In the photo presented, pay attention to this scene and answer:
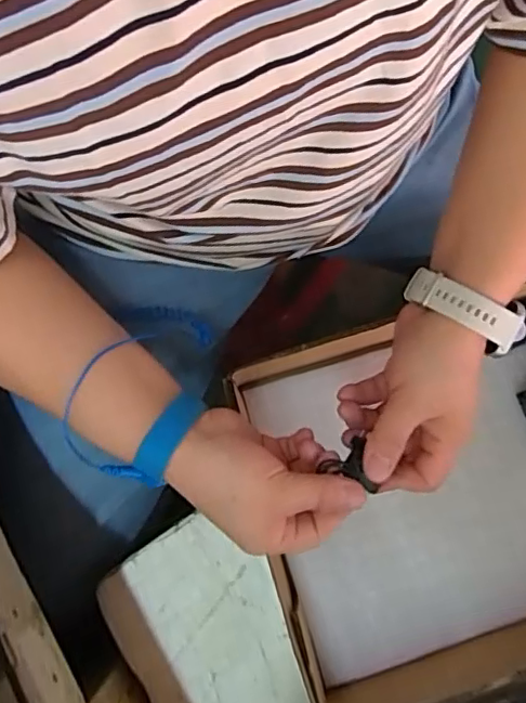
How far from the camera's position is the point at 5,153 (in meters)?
0.260

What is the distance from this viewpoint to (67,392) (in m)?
0.362

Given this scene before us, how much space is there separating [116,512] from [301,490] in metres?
0.210

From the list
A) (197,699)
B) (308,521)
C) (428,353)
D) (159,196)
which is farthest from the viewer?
(197,699)

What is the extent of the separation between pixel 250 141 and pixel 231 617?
373 mm

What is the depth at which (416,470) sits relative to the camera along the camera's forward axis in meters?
0.380

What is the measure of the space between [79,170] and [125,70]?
57mm

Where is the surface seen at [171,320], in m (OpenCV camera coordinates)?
(-0.069, -0.027, 0.474)

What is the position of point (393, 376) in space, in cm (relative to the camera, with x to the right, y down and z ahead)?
(7.7, 1.3, 36.4)

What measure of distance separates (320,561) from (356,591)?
0.033 meters

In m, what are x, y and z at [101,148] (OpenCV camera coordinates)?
(-0.067, -0.085, 0.249)

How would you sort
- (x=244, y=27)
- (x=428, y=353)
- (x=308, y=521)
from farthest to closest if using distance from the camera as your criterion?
(x=308, y=521) > (x=428, y=353) > (x=244, y=27)

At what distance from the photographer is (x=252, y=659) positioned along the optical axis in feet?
1.626

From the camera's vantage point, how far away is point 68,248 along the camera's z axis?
44.4 centimetres

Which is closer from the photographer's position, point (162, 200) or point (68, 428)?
point (162, 200)

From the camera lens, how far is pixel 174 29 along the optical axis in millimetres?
211

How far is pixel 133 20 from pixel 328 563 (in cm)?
40.6

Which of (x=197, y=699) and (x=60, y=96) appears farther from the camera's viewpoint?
(x=197, y=699)

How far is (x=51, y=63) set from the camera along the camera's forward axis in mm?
212

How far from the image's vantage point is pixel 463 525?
499 millimetres

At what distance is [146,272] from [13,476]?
7.75 inches

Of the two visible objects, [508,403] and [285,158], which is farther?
[508,403]

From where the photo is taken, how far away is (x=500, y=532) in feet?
1.644
